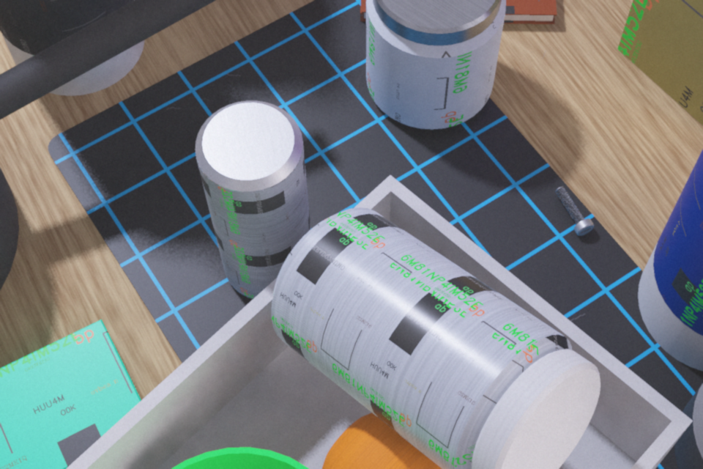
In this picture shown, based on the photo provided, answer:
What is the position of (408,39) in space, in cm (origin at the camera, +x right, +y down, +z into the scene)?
(3.3, -11.0, 64.2)

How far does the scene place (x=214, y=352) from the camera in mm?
568

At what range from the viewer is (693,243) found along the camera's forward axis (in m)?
0.559

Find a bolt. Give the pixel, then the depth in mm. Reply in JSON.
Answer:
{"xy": [575, 213], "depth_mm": 678}

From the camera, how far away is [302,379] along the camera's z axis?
25.02 inches

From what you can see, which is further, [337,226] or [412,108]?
[412,108]

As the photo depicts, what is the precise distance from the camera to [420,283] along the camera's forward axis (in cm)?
51.4

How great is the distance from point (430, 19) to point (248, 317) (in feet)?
0.648

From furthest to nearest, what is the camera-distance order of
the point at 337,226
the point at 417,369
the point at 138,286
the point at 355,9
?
1. the point at 355,9
2. the point at 138,286
3. the point at 337,226
4. the point at 417,369

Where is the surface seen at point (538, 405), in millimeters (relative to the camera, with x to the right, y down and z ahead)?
(78, 71, 470)

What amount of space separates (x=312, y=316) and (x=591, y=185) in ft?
0.809

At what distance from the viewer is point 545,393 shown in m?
0.471

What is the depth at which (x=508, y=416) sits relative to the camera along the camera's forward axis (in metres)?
0.471

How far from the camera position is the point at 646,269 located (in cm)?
64.5

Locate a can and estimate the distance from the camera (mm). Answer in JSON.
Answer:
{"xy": [254, 190], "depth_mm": 546}

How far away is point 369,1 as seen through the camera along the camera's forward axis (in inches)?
26.09

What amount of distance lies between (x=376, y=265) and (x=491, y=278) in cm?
9.1

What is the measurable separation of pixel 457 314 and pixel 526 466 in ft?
0.238

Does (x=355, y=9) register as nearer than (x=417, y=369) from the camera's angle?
No
